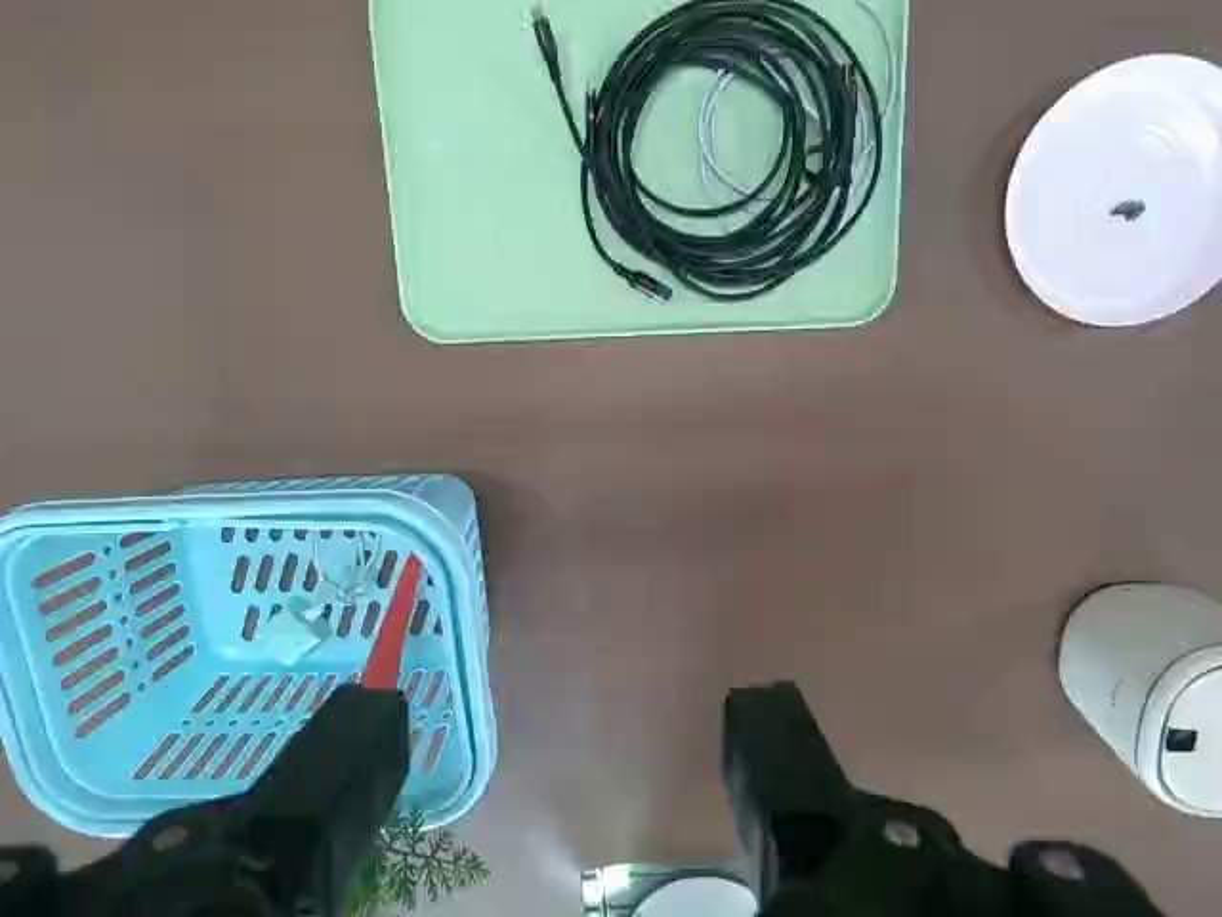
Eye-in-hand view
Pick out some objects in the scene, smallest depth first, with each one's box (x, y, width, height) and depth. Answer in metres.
- white cylindrical container: [1060, 585, 162, 233], 0.521 m
- black coiled cable: [535, 0, 347, 302], 0.526 m
- white plate: [1006, 55, 216, 272], 0.541 m
- green tray: [370, 0, 539, 344], 0.563 m
- blue plastic basket: [0, 476, 496, 361], 0.578 m

